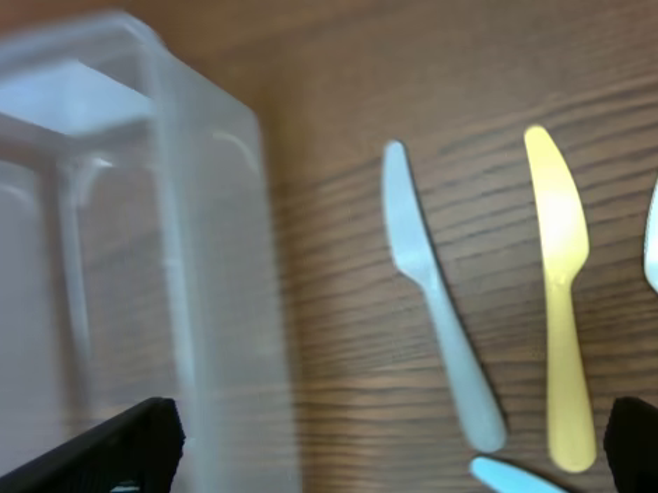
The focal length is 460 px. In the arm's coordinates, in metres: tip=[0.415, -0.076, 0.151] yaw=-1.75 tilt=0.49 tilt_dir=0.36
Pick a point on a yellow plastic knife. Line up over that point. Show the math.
Yellow plastic knife: pixel (570, 439)
Where the gripper would land: (465, 313)
Error right in the picture: about 0.054 m
Error up in the picture: about -0.060 m
Picture right, in the arm's axes = (cos(yaw), sin(yaw)) = (cos(-1.75), sin(-1.75)) = (-0.178, -0.984)
Picture up, in the arm's axes = (-sin(yaw), cos(yaw)) = (0.984, -0.178)
Move = error right * picture right + error up * picture up = 0.054 * (-0.178, -0.984) + (-0.060) * (0.984, -0.178) = (-0.069, -0.042) m
Target = tip + move = (0.415, -0.076) + (-0.069, -0.042) = (0.346, -0.118) m
Distance to move = sqrt((-0.069)^2 + (-0.042)^2) = 0.081 m
Already lined up (within 0.02 m)? 0.081 >= 0.02, so no
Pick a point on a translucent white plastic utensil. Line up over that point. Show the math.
Translucent white plastic utensil: pixel (480, 418)
Where the gripper would land: (465, 313)
Error right in the picture: about 0.009 m
Error up in the picture: about -0.055 m
Picture right, in the arm's axes = (cos(yaw), sin(yaw)) = (cos(-1.75), sin(-1.75)) = (-0.178, -0.984)
Picture up, in the arm's axes = (-sin(yaw), cos(yaw)) = (0.984, -0.178)
Move = error right * picture right + error up * picture up = 0.009 * (-0.178, -0.984) + (-0.055) * (0.984, -0.178) = (-0.056, 0.001) m
Target = tip + move = (0.415, -0.076) + (-0.056, 0.001) = (0.359, -0.075) m
Distance to move = sqrt((-0.056)^2 + 0.001^2) = 0.056 m
Already lined up (within 0.02 m)? 0.056 >= 0.02, so no
